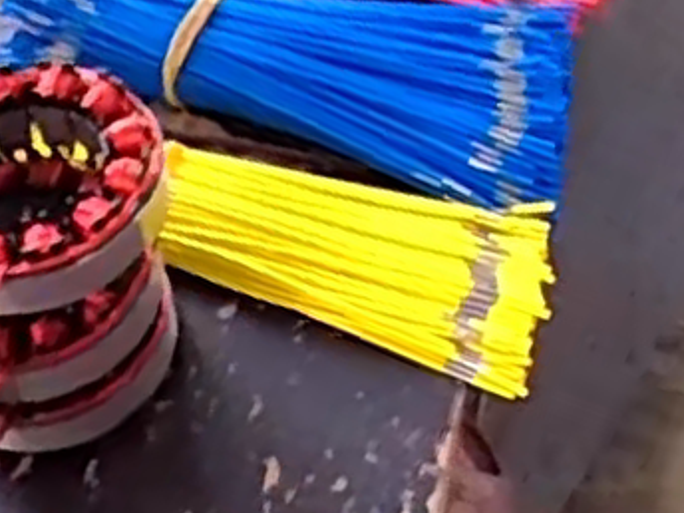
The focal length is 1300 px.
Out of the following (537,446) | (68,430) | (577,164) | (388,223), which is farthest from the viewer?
(577,164)

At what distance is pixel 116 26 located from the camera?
0.526 metres

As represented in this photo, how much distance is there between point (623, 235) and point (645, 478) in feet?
2.671

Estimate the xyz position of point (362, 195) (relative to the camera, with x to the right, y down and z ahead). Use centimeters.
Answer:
(0.8, -2.3, 49.4)

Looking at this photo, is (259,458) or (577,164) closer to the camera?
(259,458)

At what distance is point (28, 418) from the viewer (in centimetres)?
42.5

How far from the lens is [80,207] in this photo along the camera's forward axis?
0.390 meters

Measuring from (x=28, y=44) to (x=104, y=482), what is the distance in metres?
0.197

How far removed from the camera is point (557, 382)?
109.7 cm

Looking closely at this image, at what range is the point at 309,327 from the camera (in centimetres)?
47.7

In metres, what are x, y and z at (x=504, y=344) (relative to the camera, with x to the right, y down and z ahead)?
(0.056, 0.031, 0.457)

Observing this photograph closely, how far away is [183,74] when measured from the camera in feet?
1.713

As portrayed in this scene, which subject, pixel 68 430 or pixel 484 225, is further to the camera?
pixel 484 225

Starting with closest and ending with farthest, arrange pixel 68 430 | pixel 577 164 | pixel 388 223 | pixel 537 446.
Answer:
pixel 68 430
pixel 388 223
pixel 537 446
pixel 577 164

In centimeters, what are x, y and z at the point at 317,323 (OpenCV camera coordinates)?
(-0.9, 2.4, 47.7)

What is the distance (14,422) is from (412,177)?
177 millimetres

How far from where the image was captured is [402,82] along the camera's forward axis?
0.512 meters

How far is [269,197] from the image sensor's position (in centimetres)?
49.1

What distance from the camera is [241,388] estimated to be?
46.1 centimetres

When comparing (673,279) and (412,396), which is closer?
(412,396)

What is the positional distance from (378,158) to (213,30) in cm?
8.5

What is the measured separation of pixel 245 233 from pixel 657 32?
95.5cm

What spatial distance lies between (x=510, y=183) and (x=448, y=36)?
0.069 metres
